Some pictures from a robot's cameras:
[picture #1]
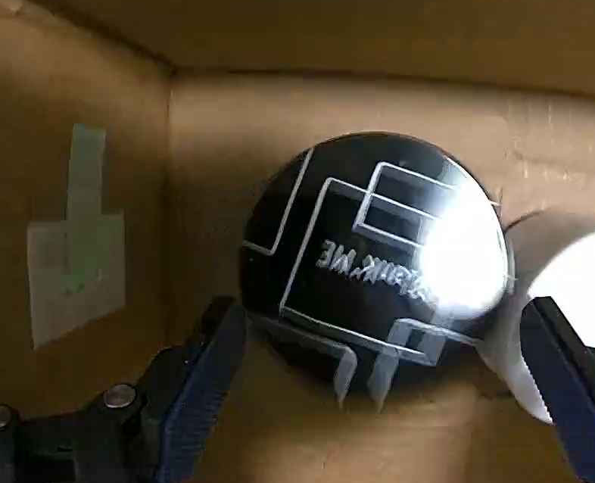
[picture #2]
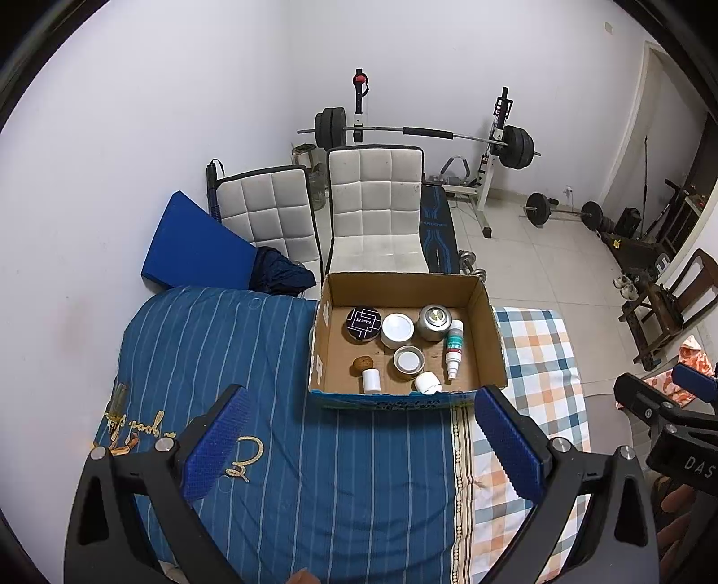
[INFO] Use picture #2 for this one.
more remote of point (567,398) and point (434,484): point (567,398)
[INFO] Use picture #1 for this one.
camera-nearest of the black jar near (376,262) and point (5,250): point (5,250)
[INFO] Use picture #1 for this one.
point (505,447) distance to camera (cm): 16.2
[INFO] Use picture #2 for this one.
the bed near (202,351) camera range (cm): 54.4
